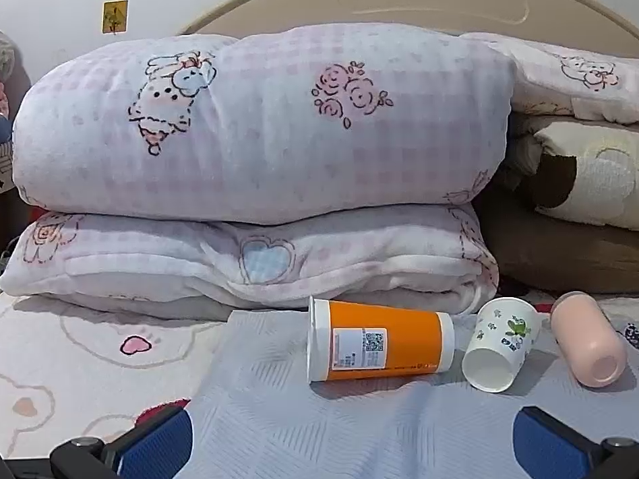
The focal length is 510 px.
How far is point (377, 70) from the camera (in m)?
0.510
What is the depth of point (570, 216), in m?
0.666
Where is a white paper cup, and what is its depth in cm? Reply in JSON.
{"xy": [507, 323], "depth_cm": 47.0}
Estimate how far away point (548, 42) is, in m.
0.927
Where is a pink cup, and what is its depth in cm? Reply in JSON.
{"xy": [590, 343], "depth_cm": 45.5}
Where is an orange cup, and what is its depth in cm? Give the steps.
Position in the image: (354, 341)
Endpoints: (308, 339), (454, 344)
Apparent span = √((454 − 308)² + (344 − 339)²) = 146 px
Physical span ≈ 13.9 cm
Depth = focal length × physical span / apparent span = 510 × 13.9 / 146 = 48.6 cm
